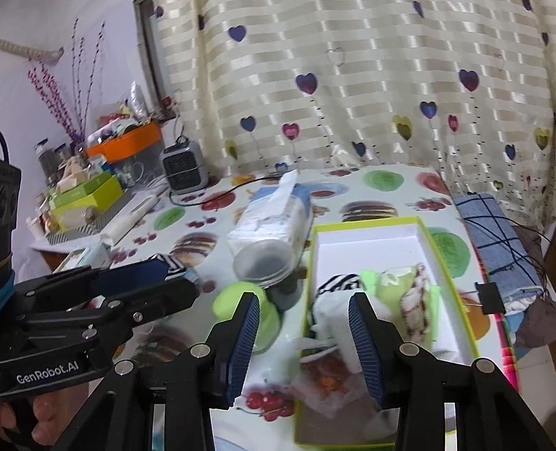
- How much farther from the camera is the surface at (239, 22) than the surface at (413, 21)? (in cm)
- Around 13.2 centimetres
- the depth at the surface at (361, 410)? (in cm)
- Around 15.1 centimetres
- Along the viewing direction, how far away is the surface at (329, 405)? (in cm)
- Around 14.6 centimetres
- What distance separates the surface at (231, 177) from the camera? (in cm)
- Around 71.7 centimetres
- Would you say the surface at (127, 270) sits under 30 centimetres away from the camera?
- Yep
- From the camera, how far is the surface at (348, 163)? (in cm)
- Around 73.6 centimetres
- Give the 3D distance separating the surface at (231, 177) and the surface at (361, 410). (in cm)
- Around 65.4 centimetres
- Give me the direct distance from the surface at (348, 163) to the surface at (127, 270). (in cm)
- Around 68.5 centimetres
